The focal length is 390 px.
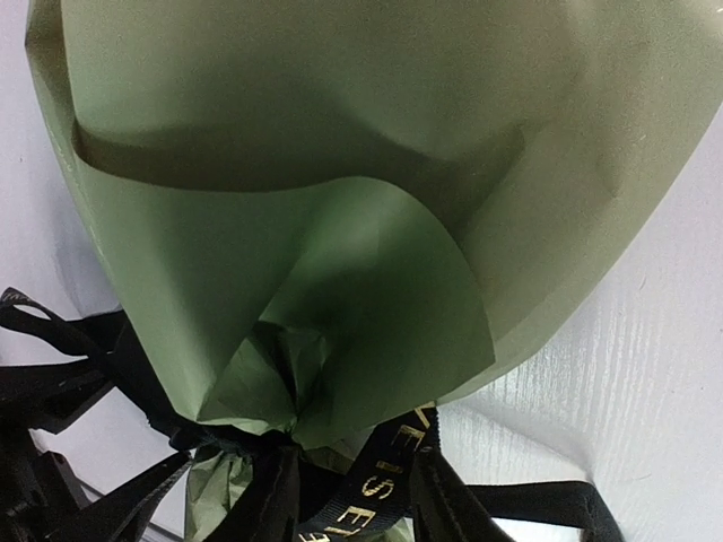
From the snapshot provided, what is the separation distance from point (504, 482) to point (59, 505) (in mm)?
217

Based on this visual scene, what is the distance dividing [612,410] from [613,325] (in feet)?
0.122

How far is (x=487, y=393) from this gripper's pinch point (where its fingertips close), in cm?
6.6

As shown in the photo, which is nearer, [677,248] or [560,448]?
[677,248]

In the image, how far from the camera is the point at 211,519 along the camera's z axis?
0.399ft

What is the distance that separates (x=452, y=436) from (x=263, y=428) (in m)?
0.080

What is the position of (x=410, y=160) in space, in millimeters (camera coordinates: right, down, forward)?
(17, -34, 114)

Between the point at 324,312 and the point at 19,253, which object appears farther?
the point at 19,253

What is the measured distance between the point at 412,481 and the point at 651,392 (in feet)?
0.332

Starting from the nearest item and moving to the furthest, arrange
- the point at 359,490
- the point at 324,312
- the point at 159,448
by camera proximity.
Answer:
the point at 359,490 → the point at 324,312 → the point at 159,448

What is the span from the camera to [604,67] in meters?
0.092

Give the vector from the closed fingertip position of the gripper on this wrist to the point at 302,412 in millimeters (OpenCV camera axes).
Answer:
(-19, -6, 26)

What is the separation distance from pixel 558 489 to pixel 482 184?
0.132m

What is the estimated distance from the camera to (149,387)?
0.457 ft

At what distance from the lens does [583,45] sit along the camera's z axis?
93 millimetres

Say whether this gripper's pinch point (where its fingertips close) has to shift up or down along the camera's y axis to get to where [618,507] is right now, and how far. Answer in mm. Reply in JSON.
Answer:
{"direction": "down", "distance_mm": 60}

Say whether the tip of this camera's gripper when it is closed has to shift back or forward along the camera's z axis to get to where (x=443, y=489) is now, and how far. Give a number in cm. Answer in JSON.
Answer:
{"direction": "back", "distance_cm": 2.0}

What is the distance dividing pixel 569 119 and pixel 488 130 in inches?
1.02

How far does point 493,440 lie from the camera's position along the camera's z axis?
0.469 ft

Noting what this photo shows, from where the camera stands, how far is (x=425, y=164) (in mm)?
115

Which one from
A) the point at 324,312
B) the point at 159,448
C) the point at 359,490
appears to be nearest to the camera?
the point at 359,490

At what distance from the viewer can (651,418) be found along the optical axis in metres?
0.117

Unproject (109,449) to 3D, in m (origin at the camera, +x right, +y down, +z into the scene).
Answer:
(-0.208, 0.152, 0.263)

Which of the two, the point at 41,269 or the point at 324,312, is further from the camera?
the point at 41,269

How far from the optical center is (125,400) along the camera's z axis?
0.225 m

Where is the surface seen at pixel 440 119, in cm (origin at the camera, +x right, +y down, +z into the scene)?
(2.6, -4.6, 11.0)

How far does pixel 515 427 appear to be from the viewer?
0.453ft
